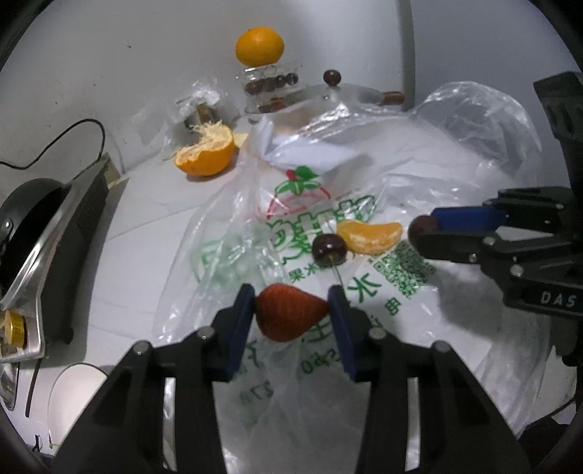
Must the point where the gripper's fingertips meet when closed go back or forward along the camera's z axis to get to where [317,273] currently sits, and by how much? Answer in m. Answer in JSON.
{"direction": "forward", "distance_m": 0.044}

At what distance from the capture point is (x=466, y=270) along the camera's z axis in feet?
0.479

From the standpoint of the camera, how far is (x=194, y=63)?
0.365 metres

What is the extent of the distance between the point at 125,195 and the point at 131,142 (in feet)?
0.571

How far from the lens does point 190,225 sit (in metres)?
0.137

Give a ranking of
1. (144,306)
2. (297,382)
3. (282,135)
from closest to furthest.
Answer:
(297,382) → (282,135) → (144,306)

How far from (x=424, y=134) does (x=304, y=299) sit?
0.498 ft

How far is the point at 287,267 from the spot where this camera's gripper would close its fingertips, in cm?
5.3

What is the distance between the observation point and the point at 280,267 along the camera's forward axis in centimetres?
18.3

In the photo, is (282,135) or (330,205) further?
(330,205)

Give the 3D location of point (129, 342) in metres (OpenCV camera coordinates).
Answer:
(-0.148, 0.098, 0.149)

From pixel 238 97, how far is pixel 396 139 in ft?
1.522

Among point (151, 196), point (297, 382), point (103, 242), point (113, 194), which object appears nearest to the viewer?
point (297, 382)

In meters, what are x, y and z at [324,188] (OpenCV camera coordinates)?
(0.025, -0.035, 0.161)

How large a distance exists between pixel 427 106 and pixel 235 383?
235 millimetres

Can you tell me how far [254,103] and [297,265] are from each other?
14.67 inches

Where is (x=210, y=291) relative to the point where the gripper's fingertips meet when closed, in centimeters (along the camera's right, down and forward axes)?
(-5.2, 0.2, 0.5)

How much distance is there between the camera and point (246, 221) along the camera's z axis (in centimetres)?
14.5

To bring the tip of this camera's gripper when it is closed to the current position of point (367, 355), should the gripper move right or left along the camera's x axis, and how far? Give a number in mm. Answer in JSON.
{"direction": "right", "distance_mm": 28}

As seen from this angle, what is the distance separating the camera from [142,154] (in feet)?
1.443

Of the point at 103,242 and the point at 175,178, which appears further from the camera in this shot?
the point at 175,178

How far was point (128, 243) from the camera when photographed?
9.56 inches

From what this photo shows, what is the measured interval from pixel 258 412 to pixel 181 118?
451 millimetres

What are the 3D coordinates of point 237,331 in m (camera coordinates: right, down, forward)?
(-0.022, 0.039, 0.084)

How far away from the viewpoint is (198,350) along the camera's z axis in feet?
0.219

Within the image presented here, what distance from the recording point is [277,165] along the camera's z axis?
148 millimetres

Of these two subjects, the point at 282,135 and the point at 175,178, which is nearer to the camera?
the point at 282,135
